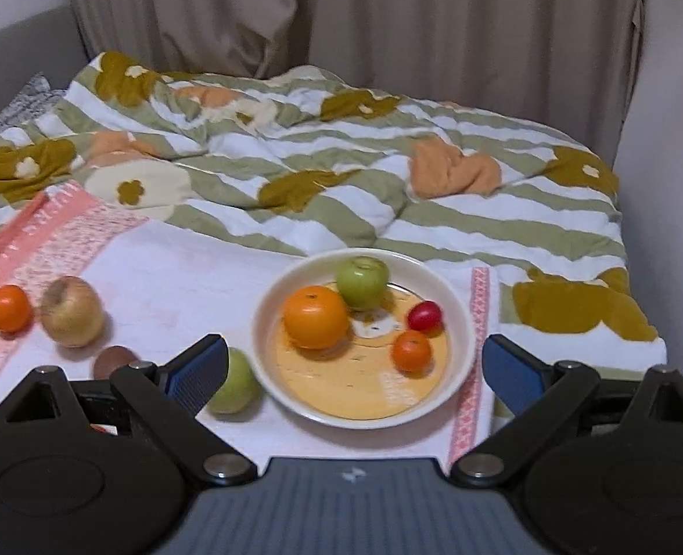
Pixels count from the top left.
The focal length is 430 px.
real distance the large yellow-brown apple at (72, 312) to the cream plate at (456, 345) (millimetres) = 364
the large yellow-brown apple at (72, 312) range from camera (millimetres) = 358
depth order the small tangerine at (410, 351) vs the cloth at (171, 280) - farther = cloth
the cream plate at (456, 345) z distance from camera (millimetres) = 383
